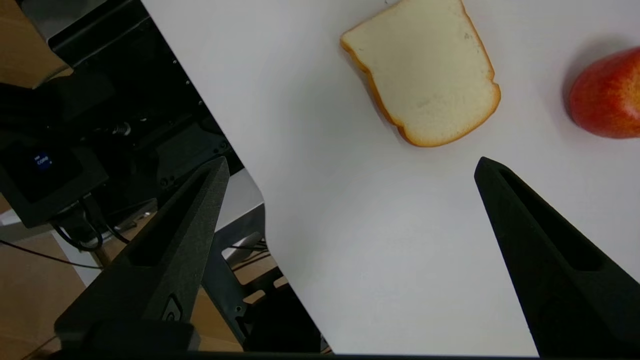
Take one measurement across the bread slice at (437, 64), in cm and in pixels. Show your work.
True size ~ 10.8 cm
Endpoints: (375, 100), (480, 41)
Size in pixels = sqrt((480 - 375)**2 + (100 - 41)**2) = 120 px
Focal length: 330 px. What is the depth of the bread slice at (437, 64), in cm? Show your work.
Depth = focal length * true size / size in pixels = 330 * 10.8 / 120 = 29.7 cm
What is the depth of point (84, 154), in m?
0.391
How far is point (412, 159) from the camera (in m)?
0.317
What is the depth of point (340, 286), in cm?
32.7
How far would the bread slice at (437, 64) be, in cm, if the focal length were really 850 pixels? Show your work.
Depth = focal length * true size / size in pixels = 850 * 10.8 / 120 = 76.5 cm
